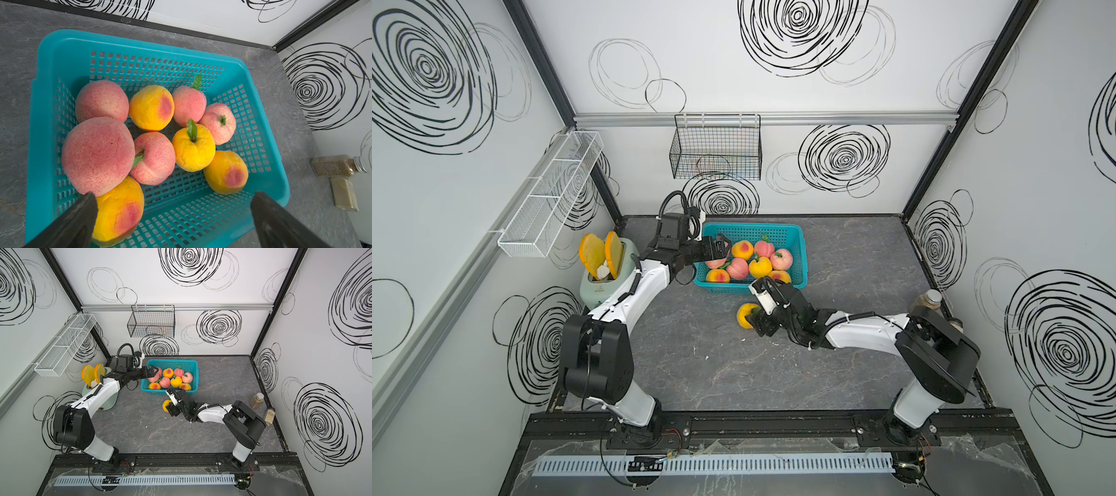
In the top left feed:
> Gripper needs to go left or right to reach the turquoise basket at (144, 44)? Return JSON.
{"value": "left"}
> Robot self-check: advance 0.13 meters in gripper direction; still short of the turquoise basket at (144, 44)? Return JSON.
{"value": true}
